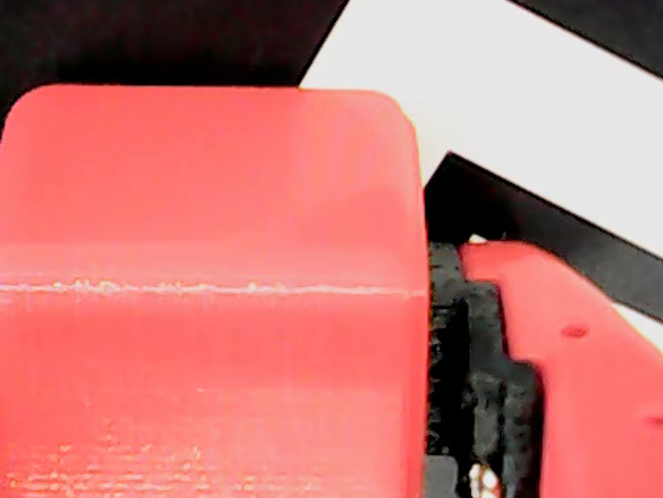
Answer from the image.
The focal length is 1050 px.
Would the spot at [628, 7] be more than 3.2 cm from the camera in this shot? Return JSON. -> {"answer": true}
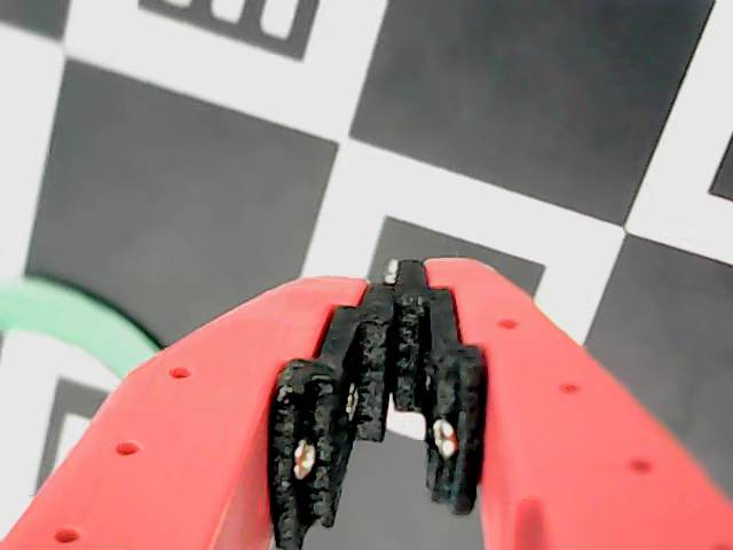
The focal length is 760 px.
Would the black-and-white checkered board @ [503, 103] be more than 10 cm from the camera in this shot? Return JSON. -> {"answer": true}
